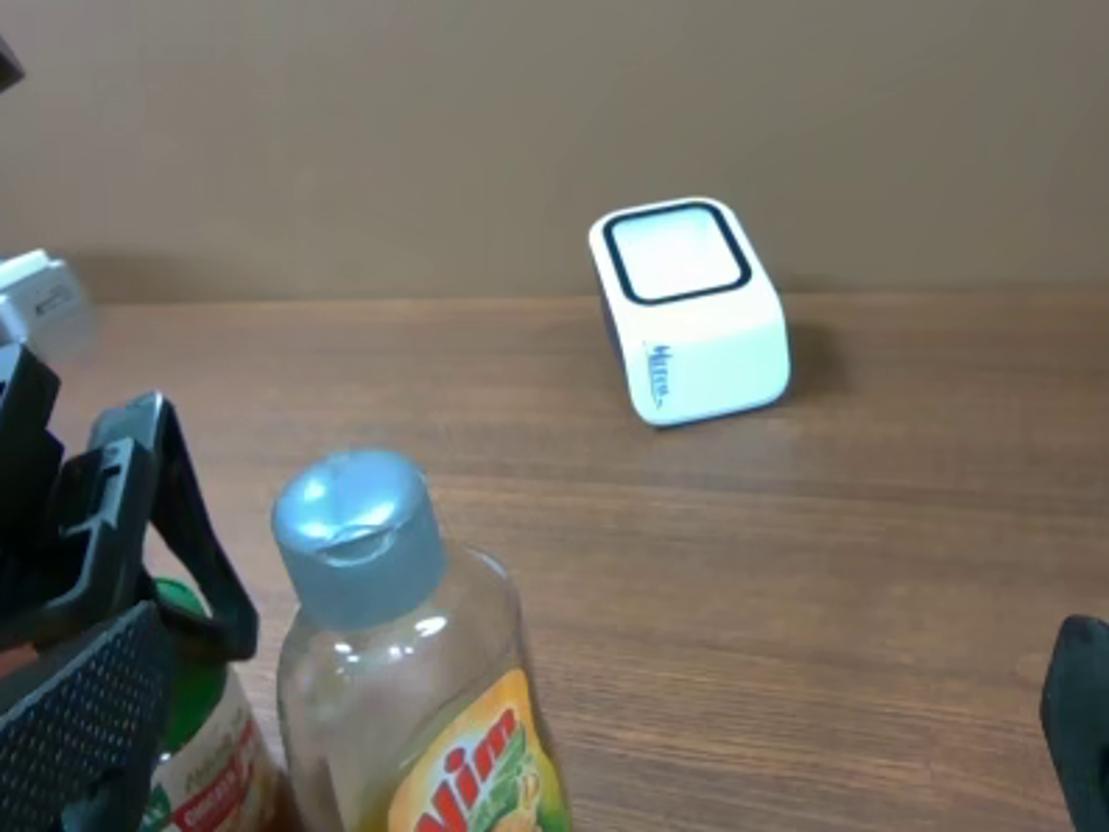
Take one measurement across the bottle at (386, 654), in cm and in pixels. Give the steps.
Real size ~ 5.3 cm
Edge pixels: (280, 673), (522, 630)
Apparent size = sqrt((522 - 280)**2 + (673 - 630)**2) = 246 px
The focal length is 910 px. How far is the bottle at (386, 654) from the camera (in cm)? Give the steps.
Depth = focal length * real size / apparent size = 910 * 5.3 / 246 = 19.6 cm
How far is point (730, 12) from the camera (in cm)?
56.1
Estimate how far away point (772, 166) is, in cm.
60.0
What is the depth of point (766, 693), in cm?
32.5
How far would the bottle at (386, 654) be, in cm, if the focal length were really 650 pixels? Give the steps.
Depth = focal length * real size / apparent size = 650 * 5.3 / 246 = 14.0 cm
